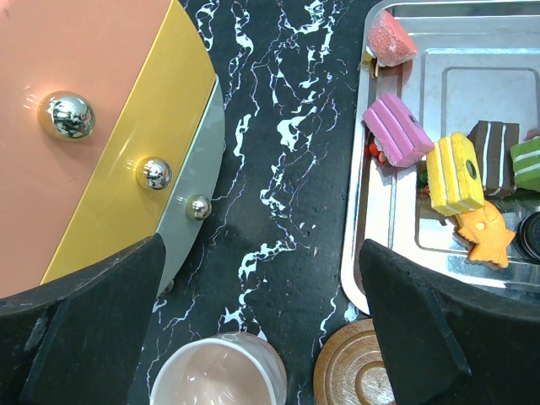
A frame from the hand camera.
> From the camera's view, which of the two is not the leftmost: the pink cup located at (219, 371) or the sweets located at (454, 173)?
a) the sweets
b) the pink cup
a
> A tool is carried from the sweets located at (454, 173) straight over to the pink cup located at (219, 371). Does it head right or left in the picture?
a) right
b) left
b
